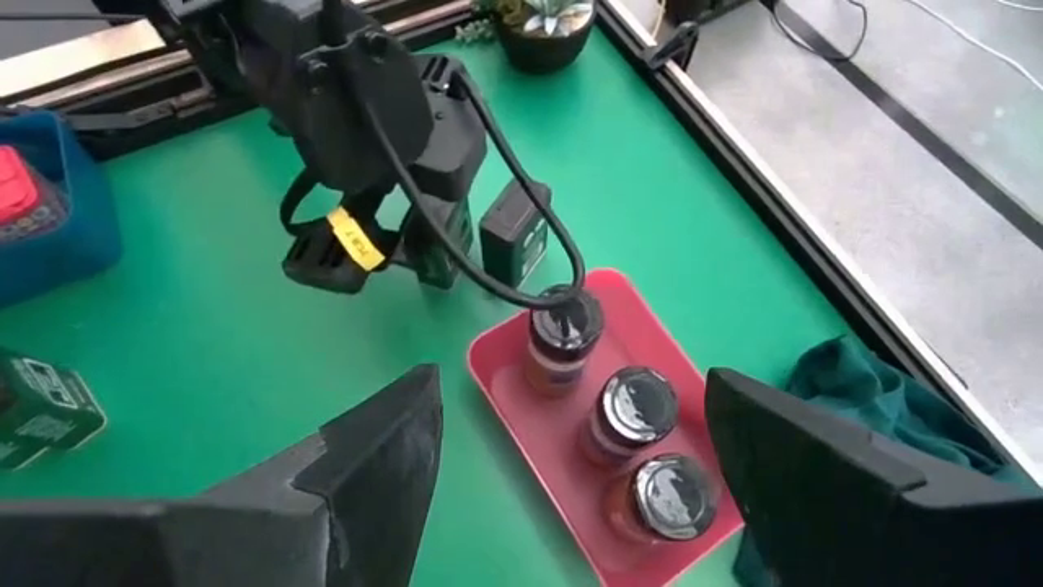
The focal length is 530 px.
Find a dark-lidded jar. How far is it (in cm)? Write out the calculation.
Position in the image: (566, 326)
Edge pixels: (530, 340), (593, 346)
Apparent span = √((593 - 530)² + (346 - 340)²) = 63 px
Real span ≈ 3.9 cm
Depth = focal length · real span / apparent span = 530 · 3.9 / 63 = 32.8 cm
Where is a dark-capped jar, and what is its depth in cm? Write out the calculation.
Position in the image: (660, 499)
Edge pixels: (659, 458), (663, 541)
Apparent span = √((663 - 659)² + (541 - 458)²) = 83 px
Real span ≈ 4.1 cm
Depth = focal length · real span / apparent span = 530 · 4.1 / 83 = 26.2 cm
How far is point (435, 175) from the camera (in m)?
0.284
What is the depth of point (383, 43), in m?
0.207
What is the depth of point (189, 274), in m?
0.444
